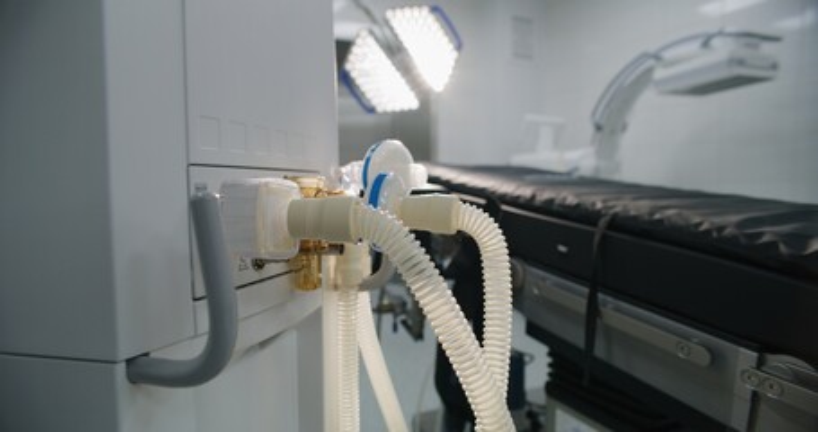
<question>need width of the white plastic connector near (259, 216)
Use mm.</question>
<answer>~71mm.</answer>
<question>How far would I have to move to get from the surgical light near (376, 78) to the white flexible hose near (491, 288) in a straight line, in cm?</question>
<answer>~126cm.</answer>
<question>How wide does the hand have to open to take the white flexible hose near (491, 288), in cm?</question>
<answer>~3cm.</answer>
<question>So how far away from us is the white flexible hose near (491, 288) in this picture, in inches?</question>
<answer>~23in.</answer>
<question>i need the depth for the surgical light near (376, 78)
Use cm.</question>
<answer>~171cm.</answer>
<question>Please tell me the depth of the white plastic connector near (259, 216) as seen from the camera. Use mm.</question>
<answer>~475mm.</answer>
